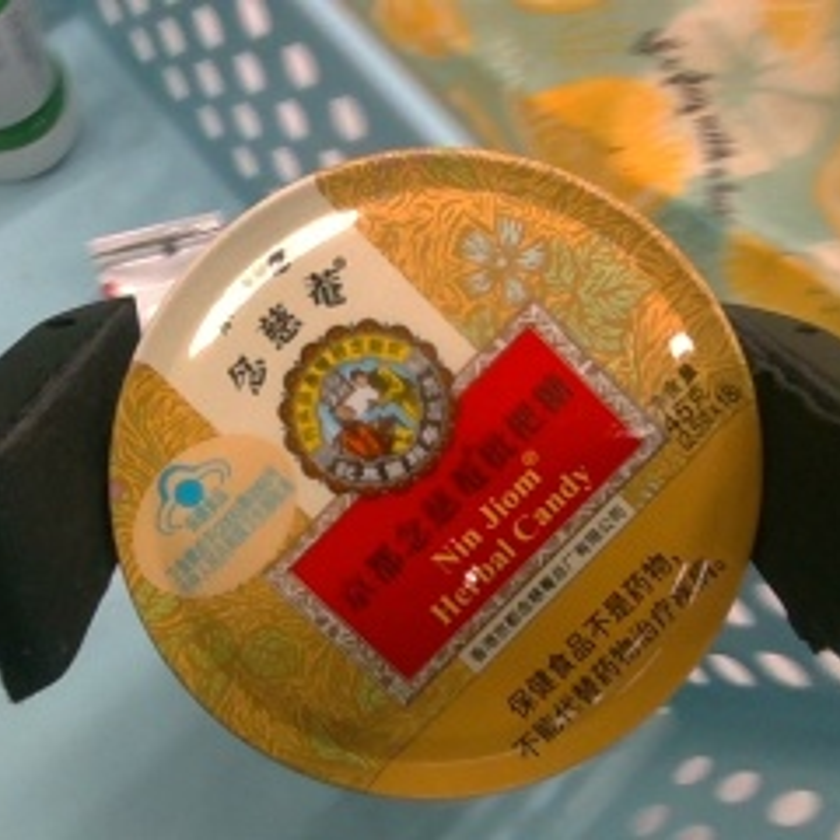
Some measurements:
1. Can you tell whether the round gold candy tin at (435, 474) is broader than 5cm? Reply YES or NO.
YES
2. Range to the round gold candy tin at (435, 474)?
Approximately 7.5cm
